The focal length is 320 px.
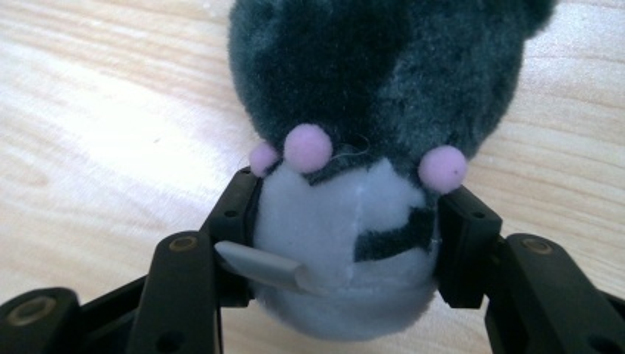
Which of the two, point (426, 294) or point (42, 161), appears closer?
point (426, 294)

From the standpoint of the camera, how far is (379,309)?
0.246ft

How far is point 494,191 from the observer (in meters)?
0.115

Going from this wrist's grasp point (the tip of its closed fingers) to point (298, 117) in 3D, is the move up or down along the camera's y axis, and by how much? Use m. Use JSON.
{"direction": "up", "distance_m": 0.020}

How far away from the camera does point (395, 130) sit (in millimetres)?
72

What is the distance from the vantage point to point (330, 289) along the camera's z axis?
7.2 centimetres

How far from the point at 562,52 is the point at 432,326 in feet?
0.355

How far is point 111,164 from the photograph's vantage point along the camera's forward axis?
0.121 meters

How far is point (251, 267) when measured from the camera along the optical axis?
2.79 inches

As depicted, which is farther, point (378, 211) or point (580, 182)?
point (580, 182)

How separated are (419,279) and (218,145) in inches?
3.18

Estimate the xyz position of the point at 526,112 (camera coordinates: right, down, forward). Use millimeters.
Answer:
(74, -22, 109)

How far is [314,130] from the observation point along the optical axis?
7.2cm

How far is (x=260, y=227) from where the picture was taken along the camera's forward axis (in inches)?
3.18

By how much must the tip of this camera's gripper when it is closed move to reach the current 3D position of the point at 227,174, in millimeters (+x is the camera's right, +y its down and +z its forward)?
(-40, -7, 7)

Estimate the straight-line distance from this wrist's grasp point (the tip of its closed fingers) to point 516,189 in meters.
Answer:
0.064

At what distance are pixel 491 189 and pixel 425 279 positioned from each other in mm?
55

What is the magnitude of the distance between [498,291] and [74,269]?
15.3 cm

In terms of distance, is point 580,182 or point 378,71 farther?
point 580,182

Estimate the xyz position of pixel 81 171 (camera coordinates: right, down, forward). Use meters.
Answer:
(-0.089, -0.002, 0.123)

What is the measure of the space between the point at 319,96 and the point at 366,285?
44 millimetres

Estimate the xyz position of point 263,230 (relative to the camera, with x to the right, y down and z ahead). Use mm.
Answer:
(-12, 13, 80)

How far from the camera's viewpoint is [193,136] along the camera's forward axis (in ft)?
0.385

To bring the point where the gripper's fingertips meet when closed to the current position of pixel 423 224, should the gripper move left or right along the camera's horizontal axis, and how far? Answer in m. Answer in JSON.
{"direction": "right", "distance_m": 0.018}

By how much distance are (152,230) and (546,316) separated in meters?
0.125
